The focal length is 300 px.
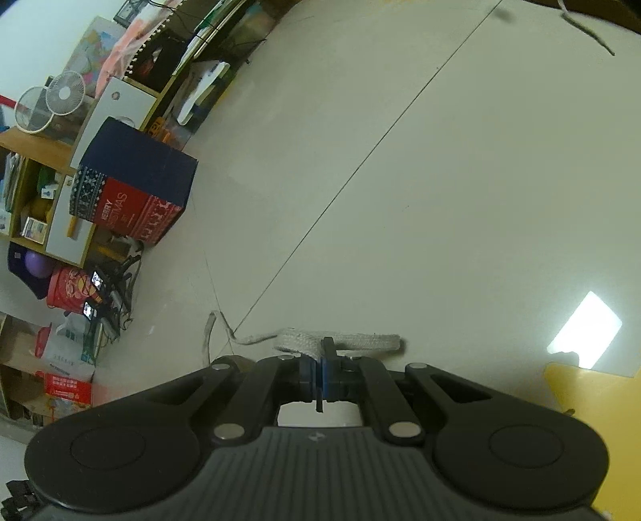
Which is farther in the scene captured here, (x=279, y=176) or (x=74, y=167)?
(x=74, y=167)

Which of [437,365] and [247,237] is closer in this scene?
[437,365]

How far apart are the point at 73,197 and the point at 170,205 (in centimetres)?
27.2

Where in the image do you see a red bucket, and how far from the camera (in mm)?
[68,289], 1063 mm

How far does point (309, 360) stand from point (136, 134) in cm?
79.2

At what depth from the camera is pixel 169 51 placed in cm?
72.0

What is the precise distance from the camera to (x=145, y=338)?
0.635 m

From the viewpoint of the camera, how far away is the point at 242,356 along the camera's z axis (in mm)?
331

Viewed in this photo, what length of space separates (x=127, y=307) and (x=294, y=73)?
83.4 centimetres

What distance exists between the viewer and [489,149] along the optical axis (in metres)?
0.194

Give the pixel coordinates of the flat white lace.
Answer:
(361, 341)

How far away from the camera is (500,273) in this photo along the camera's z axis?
16.8 cm

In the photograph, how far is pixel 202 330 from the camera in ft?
1.376

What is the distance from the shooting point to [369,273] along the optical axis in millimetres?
244

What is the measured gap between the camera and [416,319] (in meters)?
0.202

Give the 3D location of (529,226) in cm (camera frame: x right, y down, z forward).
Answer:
(14.2, -3.0, 16.0)

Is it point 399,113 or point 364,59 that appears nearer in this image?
point 399,113

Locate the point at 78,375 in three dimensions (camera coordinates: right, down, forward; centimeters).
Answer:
(-141.3, 61.9, 127.9)

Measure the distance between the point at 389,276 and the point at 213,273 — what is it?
30.8 centimetres
